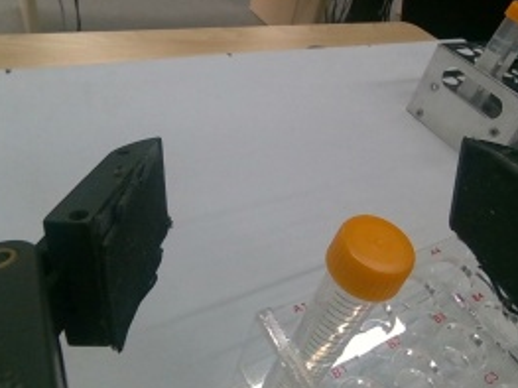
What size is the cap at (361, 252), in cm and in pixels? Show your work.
Physical size ≈ 2.0 cm
Edges: (335, 235), (404, 281)
Size in pixels = √((404 - 335)² + (281 - 235)²) = 83 px
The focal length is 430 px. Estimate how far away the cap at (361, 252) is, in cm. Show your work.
Depth = focal length · physical size / size in pixels = 430 · 2.0 / 83 = 10.4 cm
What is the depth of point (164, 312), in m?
0.21
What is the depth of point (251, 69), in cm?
42.4
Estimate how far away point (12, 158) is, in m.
0.27
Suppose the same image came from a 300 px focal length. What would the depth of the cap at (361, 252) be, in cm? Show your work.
Depth = focal length · physical size / size in pixels = 300 · 2.0 / 83 = 7.2 cm
